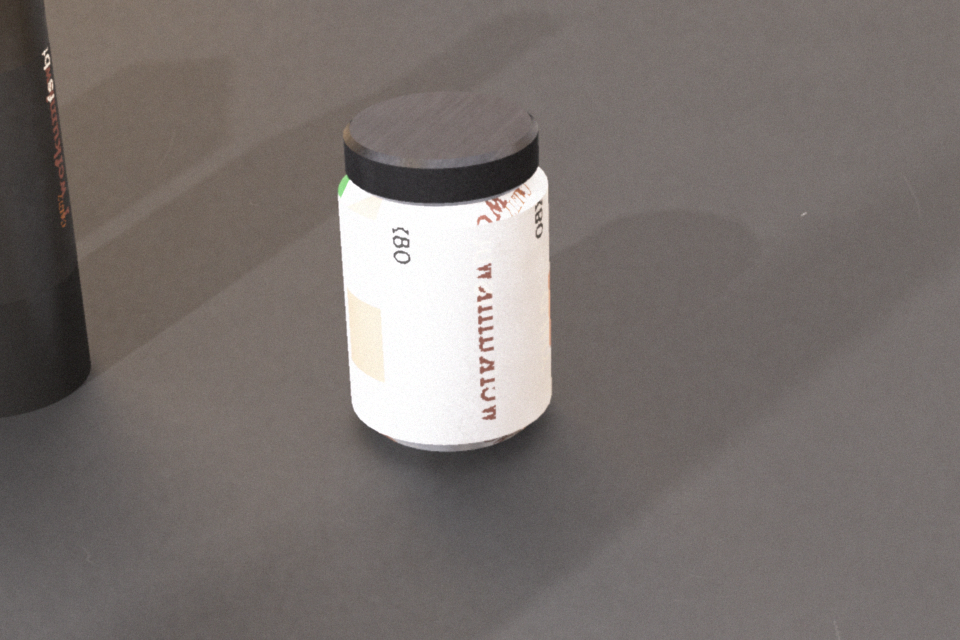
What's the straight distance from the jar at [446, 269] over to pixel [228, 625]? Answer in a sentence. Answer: My estimate is 0.123 metres.
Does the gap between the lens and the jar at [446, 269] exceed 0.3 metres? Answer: Yes
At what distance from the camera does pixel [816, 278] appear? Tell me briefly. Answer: Roughly 0.754 metres.
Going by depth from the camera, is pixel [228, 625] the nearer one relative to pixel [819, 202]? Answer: Yes
